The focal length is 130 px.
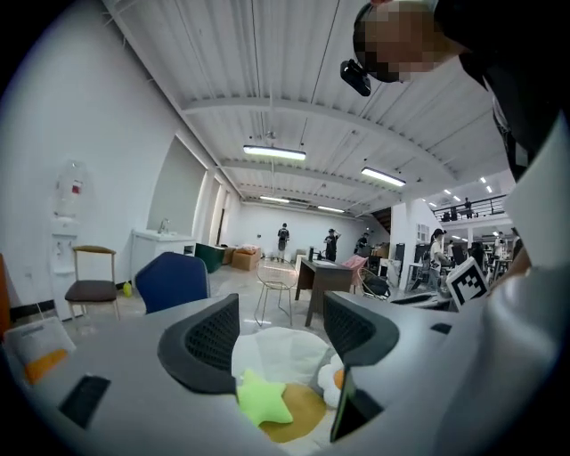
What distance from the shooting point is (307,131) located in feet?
6.726

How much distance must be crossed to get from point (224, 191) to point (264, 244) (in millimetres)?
2278

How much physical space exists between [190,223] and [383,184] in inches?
206.89

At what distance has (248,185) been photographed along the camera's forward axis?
4.544 m

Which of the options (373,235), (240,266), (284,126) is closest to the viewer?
(284,126)

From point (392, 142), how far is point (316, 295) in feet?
8.148

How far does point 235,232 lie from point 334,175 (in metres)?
3.626

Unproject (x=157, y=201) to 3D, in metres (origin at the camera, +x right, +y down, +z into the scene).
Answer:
(-1.983, -0.424, 1.691)

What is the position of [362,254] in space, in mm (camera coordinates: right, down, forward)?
(3026, 969, 4462)

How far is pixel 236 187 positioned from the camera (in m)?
4.457

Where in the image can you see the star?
[263,397]

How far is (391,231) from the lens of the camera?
12.602ft

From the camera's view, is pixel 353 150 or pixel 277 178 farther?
pixel 277 178

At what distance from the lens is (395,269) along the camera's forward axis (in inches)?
119.34

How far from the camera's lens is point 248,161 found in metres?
3.344

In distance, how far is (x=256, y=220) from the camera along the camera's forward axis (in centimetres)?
459.3

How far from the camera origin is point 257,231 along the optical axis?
179.71 inches

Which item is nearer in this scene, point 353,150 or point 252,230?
point 353,150
